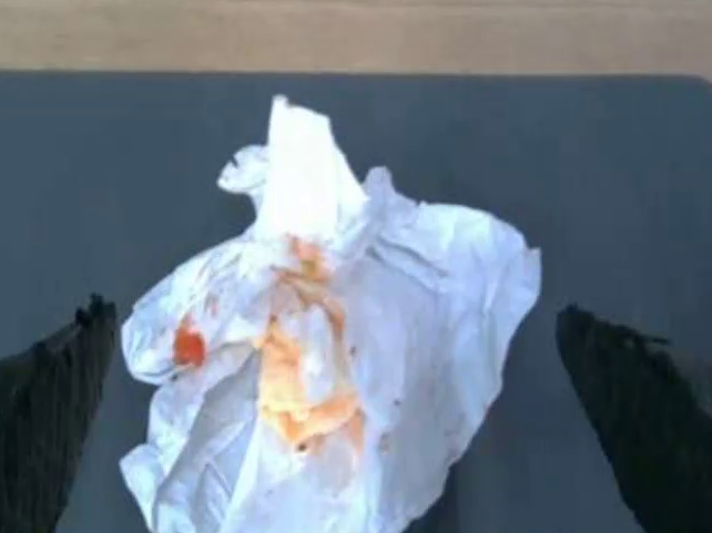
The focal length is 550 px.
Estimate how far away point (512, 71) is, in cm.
20.0
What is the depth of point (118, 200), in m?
0.155
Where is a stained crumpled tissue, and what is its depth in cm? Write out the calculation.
Position in the image: (328, 390)
Endpoints: (135, 303), (465, 451)
Span in the image = √((465 − 135)² + (451 − 303)²) = 362 px
True span ≈ 9.1 cm
Depth = focal length × true span ÷ span in the image = 550 × 9.1 ÷ 362 = 13.8 cm
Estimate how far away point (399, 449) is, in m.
0.131
